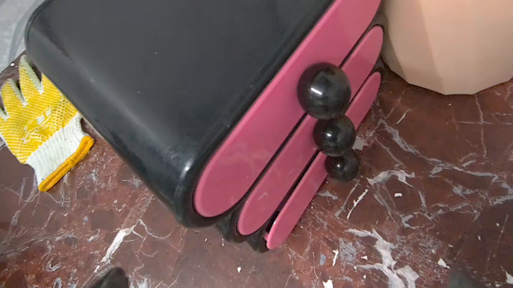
If you spun the picture half a turn, which of the pink strip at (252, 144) or the black knob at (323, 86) would sit higher in the frame? the pink strip
If the screen darkens row by row starting at the bottom, which of the black knob or the pink strip goes dark first? the pink strip
